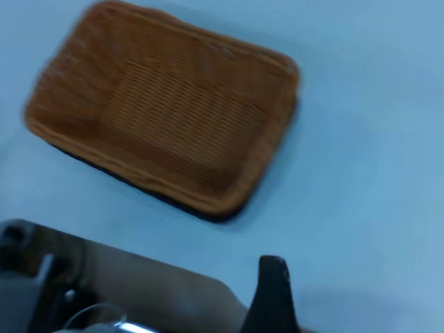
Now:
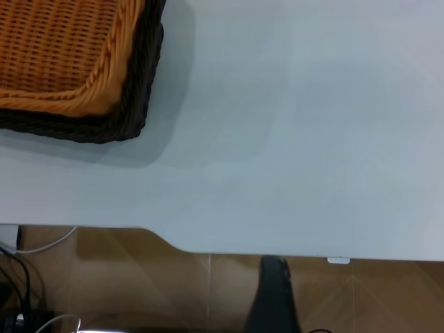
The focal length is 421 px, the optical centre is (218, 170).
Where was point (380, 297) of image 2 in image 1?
out of view
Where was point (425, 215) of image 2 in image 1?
out of view
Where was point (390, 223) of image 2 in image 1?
out of view
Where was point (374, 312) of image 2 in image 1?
out of view
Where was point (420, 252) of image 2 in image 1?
out of view
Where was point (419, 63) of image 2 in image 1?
out of view
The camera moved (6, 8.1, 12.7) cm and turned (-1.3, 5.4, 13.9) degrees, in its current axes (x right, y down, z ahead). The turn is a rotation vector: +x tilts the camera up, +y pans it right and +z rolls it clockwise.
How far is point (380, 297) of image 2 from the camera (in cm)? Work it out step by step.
Same point in image 1: out of view, so can't triangulate
Estimated depth ≈ 100.1 cm
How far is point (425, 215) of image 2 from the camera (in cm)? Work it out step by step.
Same point in image 1: out of view, so can't triangulate
Estimated depth ≈ 41.5 cm
